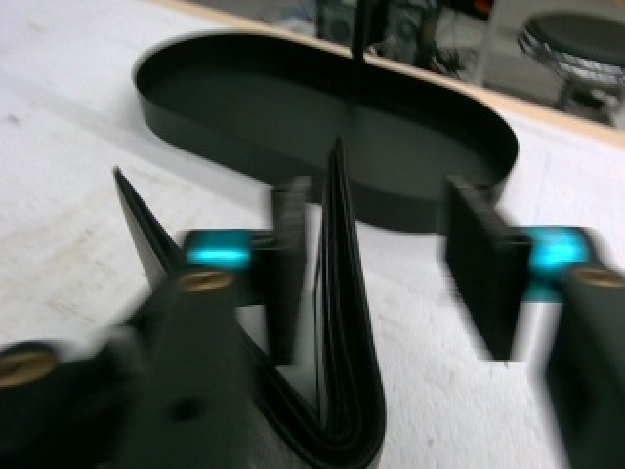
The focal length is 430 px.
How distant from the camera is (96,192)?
0.898 ft

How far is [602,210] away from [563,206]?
0.096 feet

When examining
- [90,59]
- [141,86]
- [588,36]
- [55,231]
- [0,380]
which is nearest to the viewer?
[0,380]

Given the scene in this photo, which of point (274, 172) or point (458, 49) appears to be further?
point (458, 49)

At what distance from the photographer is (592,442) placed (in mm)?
58

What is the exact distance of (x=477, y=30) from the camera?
221.8 cm

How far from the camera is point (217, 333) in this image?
6.4 centimetres

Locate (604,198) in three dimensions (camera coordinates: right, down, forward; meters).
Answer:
(0.214, -0.026, 0.294)

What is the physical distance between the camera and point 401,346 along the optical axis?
0.20 m

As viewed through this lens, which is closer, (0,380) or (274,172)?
(0,380)

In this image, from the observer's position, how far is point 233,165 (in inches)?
11.37

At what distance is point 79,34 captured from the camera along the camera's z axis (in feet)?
1.44

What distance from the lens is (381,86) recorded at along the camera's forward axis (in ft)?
1.18

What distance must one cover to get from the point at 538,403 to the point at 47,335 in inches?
8.94

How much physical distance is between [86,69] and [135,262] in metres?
0.24

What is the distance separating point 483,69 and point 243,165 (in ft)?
5.47

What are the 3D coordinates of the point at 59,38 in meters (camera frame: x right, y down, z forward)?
(-0.245, -0.191, 0.429)
